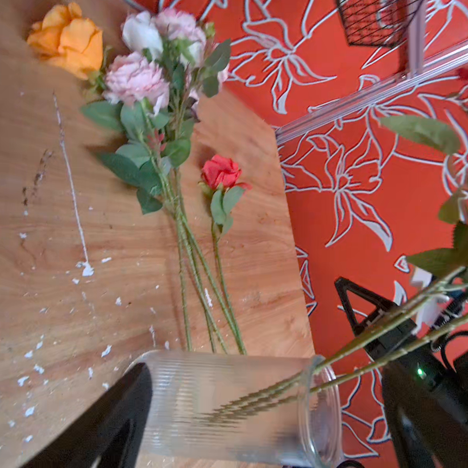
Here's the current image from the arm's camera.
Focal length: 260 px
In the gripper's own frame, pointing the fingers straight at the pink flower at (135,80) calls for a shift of 14 cm to the left and 9 cm up.
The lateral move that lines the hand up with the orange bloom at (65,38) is 19 cm to the left.
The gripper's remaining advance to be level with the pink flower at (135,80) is 26 cm.
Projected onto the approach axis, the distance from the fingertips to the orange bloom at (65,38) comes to 24 cm.
